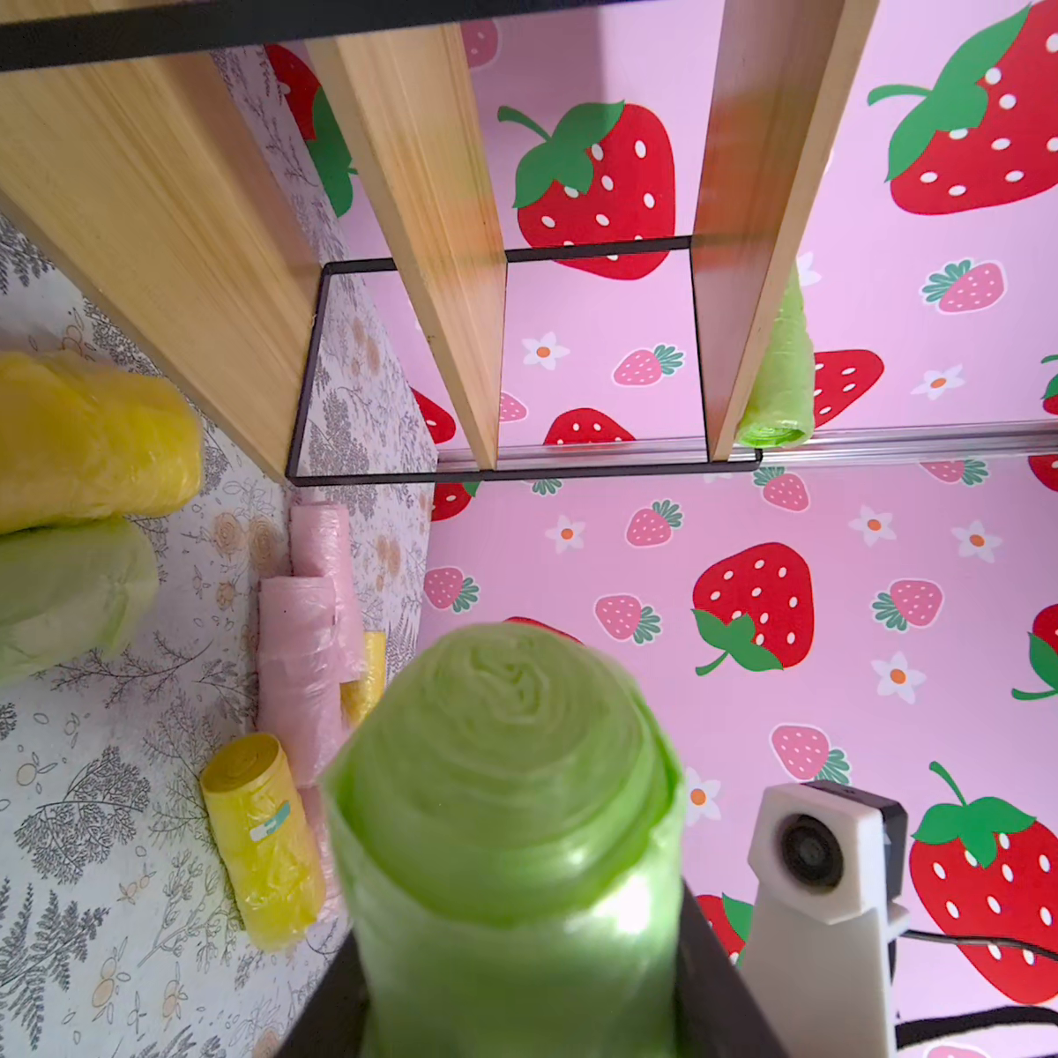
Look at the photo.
[request] Sorting detections by x ascending, would the pink roll at (318,519) come before or after an object sitting exactly at the image centre? Answer in JSON.
[reply] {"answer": "before"}
[request] Once the photo is flipped left to right, which side of the frame holds the yellow roll at (265,843), left or right? Answer in JSON.
[reply] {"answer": "right"}
[request] If a horizontal line swept up the image from its bottom edge, which would it touch first, the pink roll at (318,519) or the yellow roll at (265,843)? Answer in JSON.
[reply] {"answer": "the yellow roll"}
